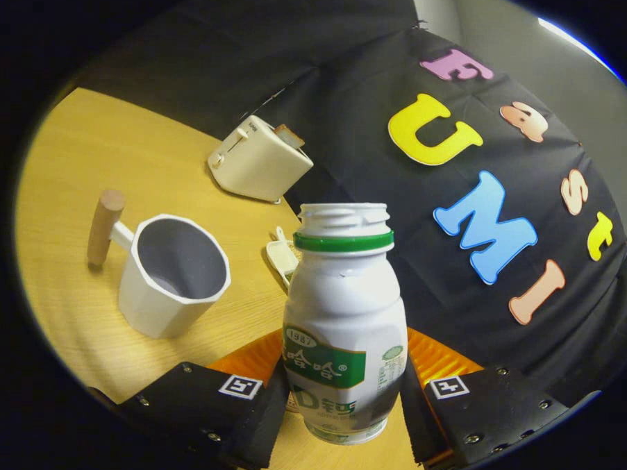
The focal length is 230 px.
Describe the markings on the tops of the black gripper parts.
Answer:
Each one carries a small square black-and-white marker.
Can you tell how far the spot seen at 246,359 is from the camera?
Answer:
9.5 cm
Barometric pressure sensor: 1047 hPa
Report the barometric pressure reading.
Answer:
The barometric pressure sensor reads 1047 hPa.
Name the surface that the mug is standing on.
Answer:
A light wooden tabletop
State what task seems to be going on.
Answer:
The gripper seems to be holding a white bottle, perhaps to move or place it.
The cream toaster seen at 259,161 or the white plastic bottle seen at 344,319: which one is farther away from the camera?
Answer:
the cream toaster
